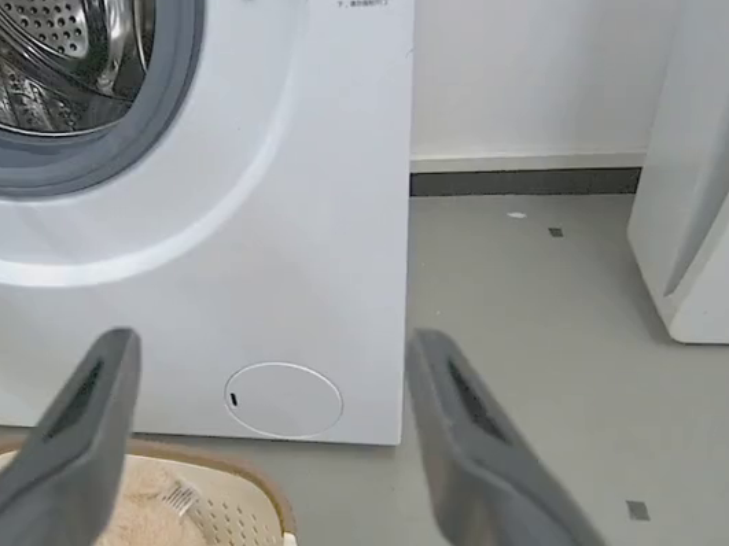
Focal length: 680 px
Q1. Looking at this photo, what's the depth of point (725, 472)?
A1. ~27.1 inches.

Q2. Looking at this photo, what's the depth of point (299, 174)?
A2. ~19.1 inches.

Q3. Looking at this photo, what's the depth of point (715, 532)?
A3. ~25.1 inches.

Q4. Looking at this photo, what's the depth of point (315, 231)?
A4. ~20.3 inches.

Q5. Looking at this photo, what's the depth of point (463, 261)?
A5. ~38.0 inches.

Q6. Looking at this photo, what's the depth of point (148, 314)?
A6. ~22.6 inches.

